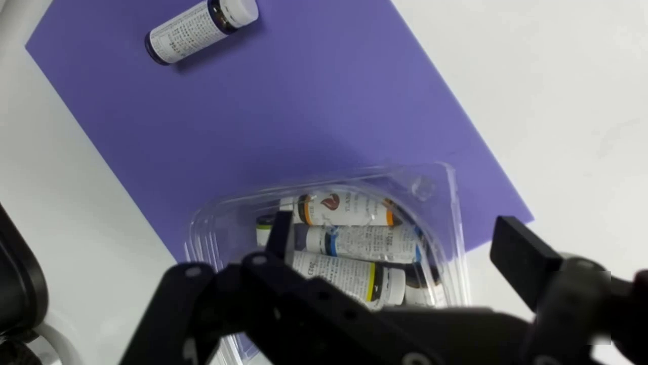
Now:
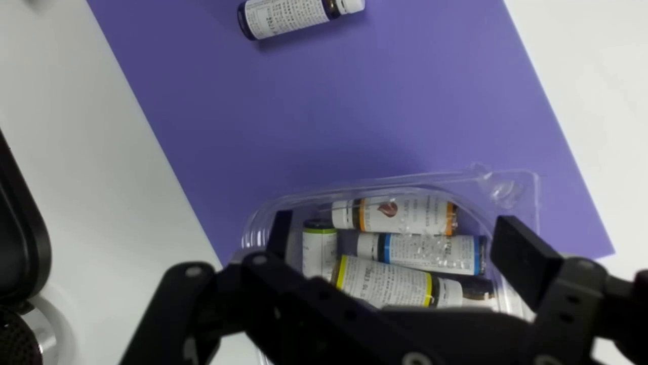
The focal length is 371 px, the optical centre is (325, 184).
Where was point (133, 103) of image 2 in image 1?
[84, 138]
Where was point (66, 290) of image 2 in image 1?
[65, 316]
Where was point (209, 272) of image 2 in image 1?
on the gripper
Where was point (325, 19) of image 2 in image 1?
[223, 35]
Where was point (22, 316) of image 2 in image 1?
[27, 344]
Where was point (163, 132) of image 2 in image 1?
[114, 161]
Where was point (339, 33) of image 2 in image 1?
[243, 45]
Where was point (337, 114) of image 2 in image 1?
[257, 122]
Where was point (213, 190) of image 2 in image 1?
[166, 208]
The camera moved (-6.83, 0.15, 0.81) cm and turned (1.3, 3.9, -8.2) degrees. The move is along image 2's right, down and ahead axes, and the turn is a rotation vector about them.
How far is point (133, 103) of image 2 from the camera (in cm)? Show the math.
Same point in image 1: (84, 138)
Lens distortion: small
With the camera's turn undone = (84, 138) rotated by (-1.3, -3.9, 8.2) degrees = (56, 107)
Parallax in x = 56 - 133 = -77 px
Pixels from centre = 56 - 325 = -269 px
Depth = (focal length * move right - pixels from centre * move ahead) / parallax = (371 * (-6.83) - (-269) * 0.81) / (-77) = (-2533.93 - (-217.89)) / (-77) = -2316.04 / (-77) = 30.1 cm
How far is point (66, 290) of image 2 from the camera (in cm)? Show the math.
Same point in image 1: (65, 316)
Lens distortion: small
With the camera's turn undone = (65, 316) rotated by (-1.3, -3.9, 8.2) degrees = (5, 290)
Parallax in x = 5 - 66 = -61 px
Pixels from centre = 5 - 325 = -320 px
Depth = (focal length * move right - pixels from centre * move ahead) / parallax = (371 * (-6.83) - (-320) * 0.81) / (-61) = (-2533.93 - (-259.2)) / (-61) = -2274.73 / (-61) = 37.3 cm
